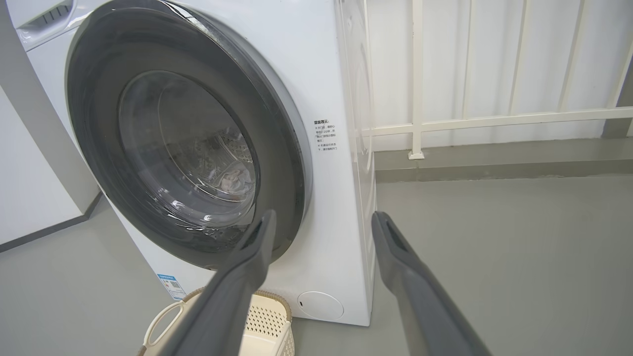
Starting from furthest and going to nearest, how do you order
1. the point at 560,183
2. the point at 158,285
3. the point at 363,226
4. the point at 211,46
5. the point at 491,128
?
the point at 491,128, the point at 560,183, the point at 158,285, the point at 363,226, the point at 211,46

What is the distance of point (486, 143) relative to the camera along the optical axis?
111.1cm

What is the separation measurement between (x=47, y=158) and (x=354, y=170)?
1.678 m

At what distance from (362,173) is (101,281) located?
39.38 inches

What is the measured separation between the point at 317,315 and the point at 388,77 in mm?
931

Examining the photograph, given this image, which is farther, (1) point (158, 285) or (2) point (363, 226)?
(1) point (158, 285)

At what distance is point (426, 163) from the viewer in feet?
3.519

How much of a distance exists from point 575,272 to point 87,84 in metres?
1.098

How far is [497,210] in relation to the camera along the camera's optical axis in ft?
2.759

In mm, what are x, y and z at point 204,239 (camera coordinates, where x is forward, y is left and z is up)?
(462, 215, -119)

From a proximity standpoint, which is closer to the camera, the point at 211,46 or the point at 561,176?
the point at 211,46

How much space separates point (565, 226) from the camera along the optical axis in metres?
0.708

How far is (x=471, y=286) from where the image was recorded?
59.4cm

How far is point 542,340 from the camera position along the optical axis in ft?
1.470

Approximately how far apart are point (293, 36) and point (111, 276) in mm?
1040

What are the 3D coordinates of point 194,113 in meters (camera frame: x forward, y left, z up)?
(0.429, 0.220, 0.116)

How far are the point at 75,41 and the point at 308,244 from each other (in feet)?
1.587

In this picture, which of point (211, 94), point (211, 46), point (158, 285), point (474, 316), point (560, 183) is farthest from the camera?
point (560, 183)

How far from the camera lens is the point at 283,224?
0.373m

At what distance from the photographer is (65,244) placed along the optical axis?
1.086 m

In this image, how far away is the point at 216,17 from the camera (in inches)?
12.05

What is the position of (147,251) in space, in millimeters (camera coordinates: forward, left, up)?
(599, 428, -187)

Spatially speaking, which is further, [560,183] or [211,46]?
[560,183]
